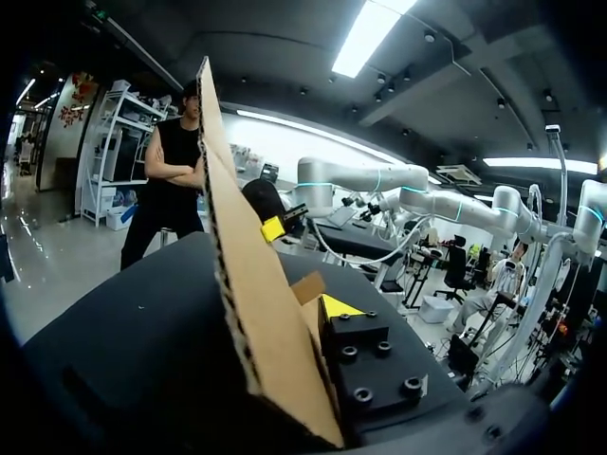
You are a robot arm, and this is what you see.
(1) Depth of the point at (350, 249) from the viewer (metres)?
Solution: about 1.39 m
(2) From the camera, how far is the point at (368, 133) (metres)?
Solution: about 4.44 m
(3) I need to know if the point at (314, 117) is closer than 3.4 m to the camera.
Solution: no
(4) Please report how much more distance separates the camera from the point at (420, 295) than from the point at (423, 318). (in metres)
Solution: about 0.90 m
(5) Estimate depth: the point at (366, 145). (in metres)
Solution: about 4.59 m
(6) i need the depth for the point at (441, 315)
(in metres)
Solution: about 1.76 m
